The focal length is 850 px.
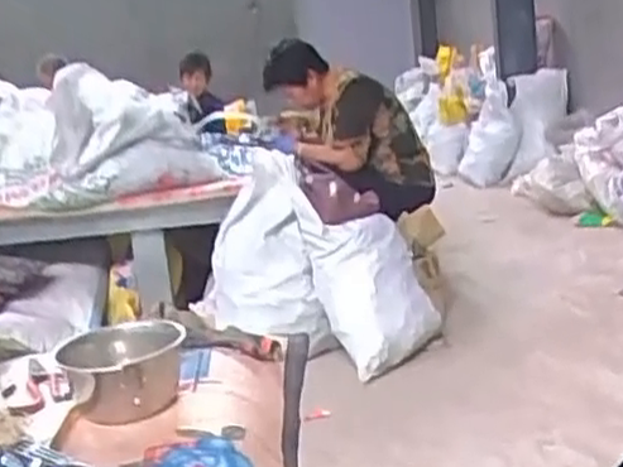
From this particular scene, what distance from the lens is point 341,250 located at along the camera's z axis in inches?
95.02

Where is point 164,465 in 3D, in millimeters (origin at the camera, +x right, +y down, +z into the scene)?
(-117, 185, 685)

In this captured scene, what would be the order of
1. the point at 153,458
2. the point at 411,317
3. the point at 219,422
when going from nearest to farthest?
the point at 153,458 < the point at 219,422 < the point at 411,317

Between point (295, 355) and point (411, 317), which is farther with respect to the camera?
point (411, 317)

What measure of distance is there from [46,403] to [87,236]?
170.6 centimetres

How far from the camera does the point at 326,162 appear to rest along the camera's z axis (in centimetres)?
283.7

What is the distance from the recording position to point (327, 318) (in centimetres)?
240.0

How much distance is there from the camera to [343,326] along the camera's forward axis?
237.9 centimetres

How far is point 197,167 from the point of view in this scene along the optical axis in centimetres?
290.5

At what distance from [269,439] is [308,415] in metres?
1.273

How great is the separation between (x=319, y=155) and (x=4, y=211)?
0.997 m

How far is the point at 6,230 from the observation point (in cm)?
245.8

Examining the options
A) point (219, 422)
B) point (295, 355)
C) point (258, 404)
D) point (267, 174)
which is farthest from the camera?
point (267, 174)

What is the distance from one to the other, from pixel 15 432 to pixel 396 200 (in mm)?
2315

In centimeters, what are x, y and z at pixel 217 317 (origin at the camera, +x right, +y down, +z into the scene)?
(-27.7, 24.9, 254.2)

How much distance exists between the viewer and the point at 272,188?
2.589 metres

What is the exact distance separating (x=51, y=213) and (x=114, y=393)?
1784 mm

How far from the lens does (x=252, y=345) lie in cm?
96.2

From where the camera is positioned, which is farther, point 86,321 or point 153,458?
point 86,321

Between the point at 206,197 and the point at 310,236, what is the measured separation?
1.573 feet

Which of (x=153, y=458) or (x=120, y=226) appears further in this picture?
(x=120, y=226)

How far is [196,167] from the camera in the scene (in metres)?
2.893

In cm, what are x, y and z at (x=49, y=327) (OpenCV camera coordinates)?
(-73.5, 26.5, 243.7)
